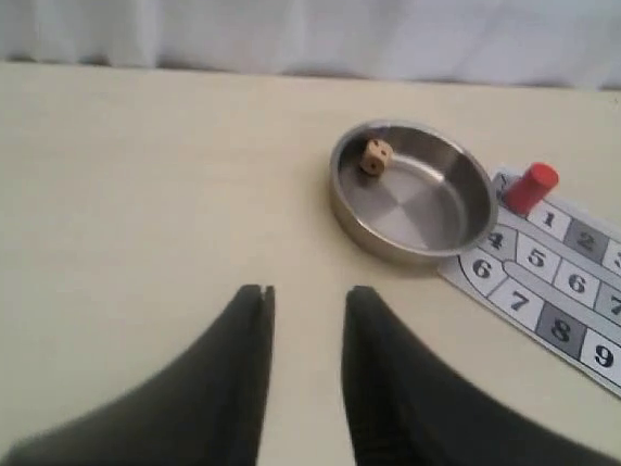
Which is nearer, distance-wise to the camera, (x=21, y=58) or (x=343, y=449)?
(x=343, y=449)

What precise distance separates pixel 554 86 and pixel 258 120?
45.9 cm

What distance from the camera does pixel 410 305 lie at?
50.8cm

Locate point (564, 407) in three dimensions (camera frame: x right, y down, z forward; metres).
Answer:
(0.224, 0.154, 0.482)

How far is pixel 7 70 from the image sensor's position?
1.879 feet

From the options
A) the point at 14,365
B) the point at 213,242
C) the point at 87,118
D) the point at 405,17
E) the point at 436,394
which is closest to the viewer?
the point at 436,394

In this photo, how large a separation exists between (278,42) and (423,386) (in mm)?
613

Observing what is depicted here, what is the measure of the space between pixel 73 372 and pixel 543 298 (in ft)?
1.432

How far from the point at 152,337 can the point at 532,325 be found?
1.157ft

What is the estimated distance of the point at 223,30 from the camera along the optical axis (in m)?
0.606

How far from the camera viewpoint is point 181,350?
17.24 inches

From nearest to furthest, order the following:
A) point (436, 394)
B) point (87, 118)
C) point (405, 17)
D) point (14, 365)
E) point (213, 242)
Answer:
point (436, 394) < point (14, 365) < point (213, 242) < point (87, 118) < point (405, 17)

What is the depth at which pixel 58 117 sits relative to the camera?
1.804 ft

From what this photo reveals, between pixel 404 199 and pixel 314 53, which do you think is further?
pixel 314 53

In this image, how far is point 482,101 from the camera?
71.8cm

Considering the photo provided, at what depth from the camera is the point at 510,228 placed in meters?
0.594

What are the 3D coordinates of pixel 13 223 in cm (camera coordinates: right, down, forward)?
(-25.7, -0.9, 46.9)

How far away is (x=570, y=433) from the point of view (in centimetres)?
47.0

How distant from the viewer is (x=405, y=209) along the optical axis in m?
0.575

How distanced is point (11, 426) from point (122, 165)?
0.252 meters

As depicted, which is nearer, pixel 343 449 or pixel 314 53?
pixel 343 449

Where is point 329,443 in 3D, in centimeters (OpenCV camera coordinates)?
(1.5, 16.1, 41.9)

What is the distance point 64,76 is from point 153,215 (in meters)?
0.213
